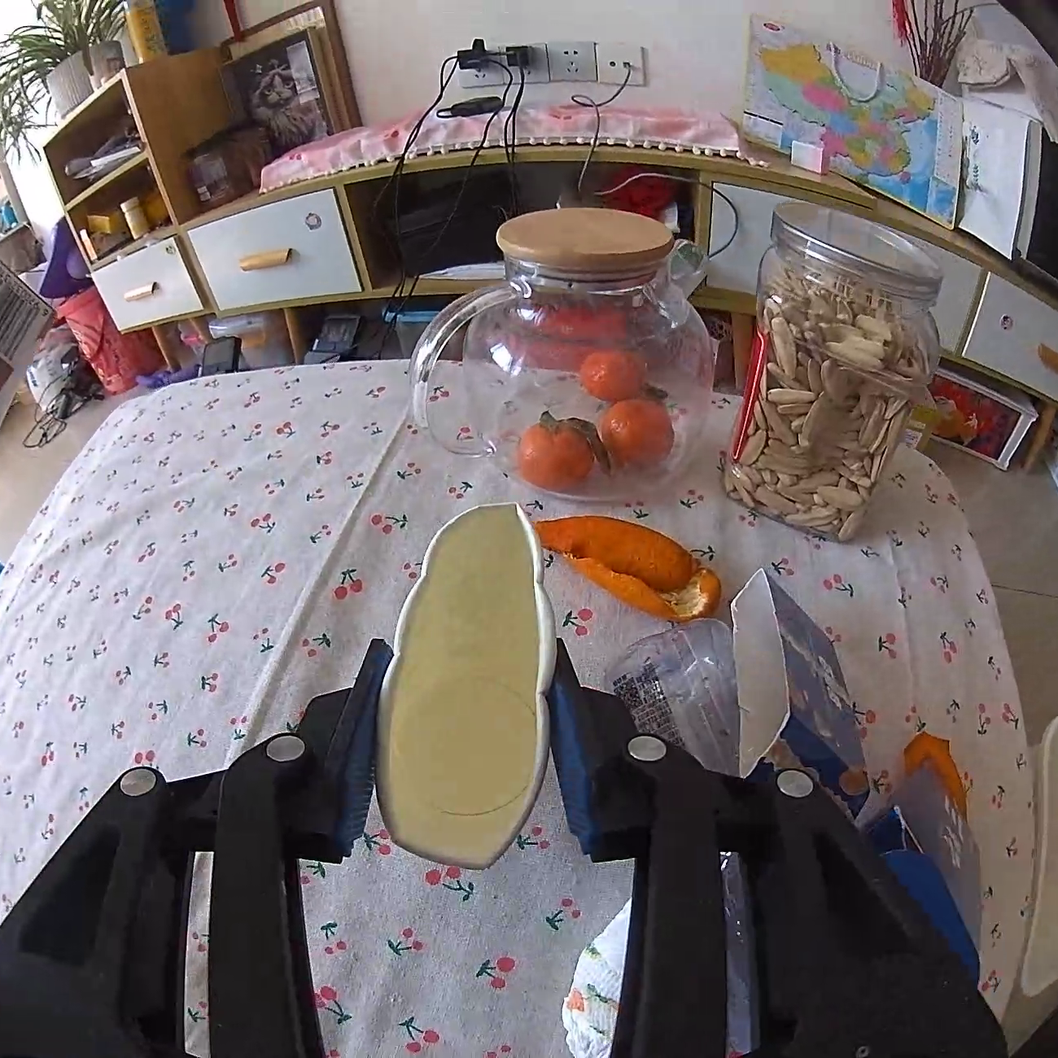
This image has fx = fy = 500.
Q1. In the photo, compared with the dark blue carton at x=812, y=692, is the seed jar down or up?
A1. Up

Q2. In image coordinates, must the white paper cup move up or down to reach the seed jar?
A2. Up

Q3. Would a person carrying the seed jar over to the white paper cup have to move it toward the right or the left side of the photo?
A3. Left

